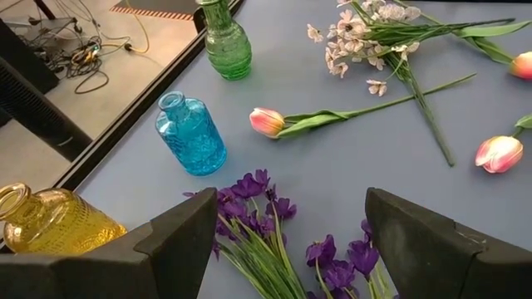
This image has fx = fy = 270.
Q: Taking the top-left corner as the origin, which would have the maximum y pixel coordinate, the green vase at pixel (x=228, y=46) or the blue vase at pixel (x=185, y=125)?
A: The blue vase
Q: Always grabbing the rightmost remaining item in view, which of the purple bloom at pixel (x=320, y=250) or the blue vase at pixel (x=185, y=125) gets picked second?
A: The blue vase
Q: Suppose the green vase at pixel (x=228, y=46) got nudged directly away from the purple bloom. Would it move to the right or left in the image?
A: Left
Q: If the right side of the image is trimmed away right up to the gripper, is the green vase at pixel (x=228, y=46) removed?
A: No
